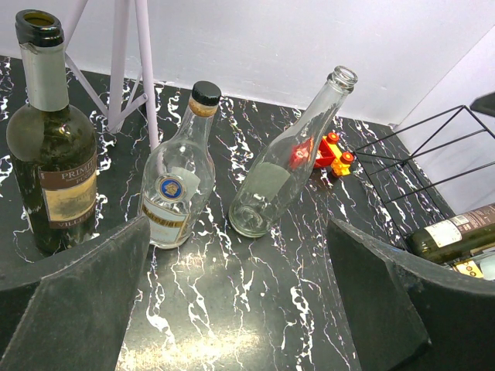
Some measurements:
Q: Which way, and how far, should the hand shift sideways to be centered on the black cap @ (206, 93)?
A: left by 0.032 m
Q: Tell me if the tan label @ (69, 189) is further right than the fingers. (Y/N)
A: N
Q: How far forward until the jaws are level with the tan label @ (69, 189)?
A: 0.109 m
Q: Still short of the black cap @ (206, 93) after the jaws advance 0.3 m straight ahead? (Y/N)
A: N
